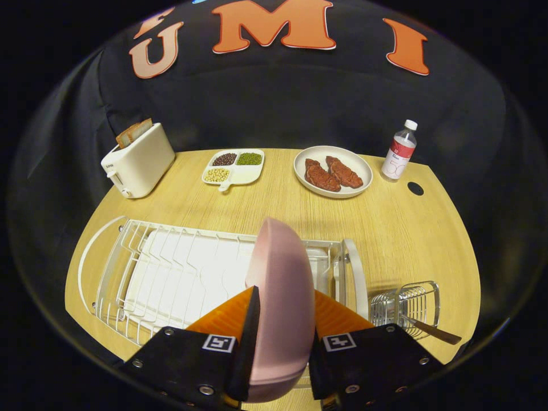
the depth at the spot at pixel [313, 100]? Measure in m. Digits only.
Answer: 0.48
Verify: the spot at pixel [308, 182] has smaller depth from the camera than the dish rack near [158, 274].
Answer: No
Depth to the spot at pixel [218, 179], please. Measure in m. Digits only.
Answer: 0.47
